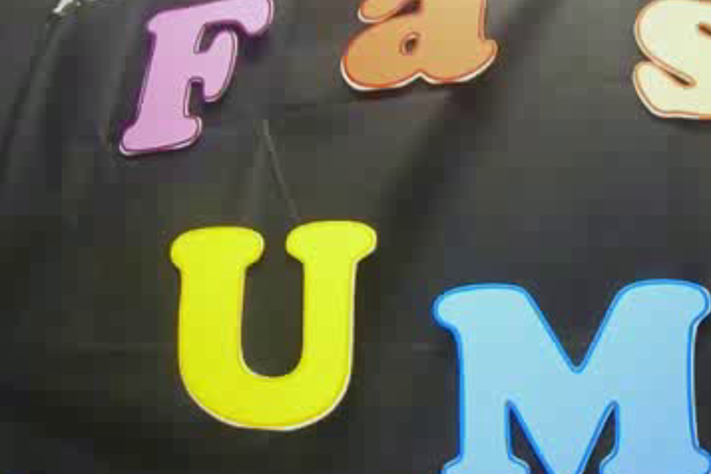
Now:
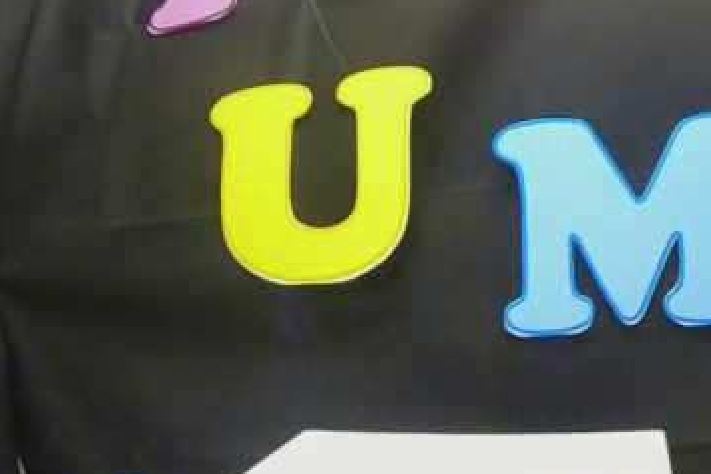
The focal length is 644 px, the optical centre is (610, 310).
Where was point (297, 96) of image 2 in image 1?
[250, 243]
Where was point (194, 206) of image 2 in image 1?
[155, 339]
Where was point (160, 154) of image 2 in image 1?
[125, 281]
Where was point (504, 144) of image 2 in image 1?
[445, 308]
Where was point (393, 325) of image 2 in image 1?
[341, 470]
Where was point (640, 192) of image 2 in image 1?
[577, 360]
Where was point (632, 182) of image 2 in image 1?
[570, 350]
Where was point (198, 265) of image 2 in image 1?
[159, 395]
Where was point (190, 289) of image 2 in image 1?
[152, 414]
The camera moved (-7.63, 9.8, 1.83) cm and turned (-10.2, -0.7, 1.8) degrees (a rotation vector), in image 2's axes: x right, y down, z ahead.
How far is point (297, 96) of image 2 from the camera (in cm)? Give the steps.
Match in image 1: (250, 243)
Lens distortion: too large to triangulate
Depth: about 80.4 cm
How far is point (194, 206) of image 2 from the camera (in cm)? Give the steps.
Match in image 1: (155, 339)
Lens distortion: too large to triangulate
Depth: about 77.1 cm
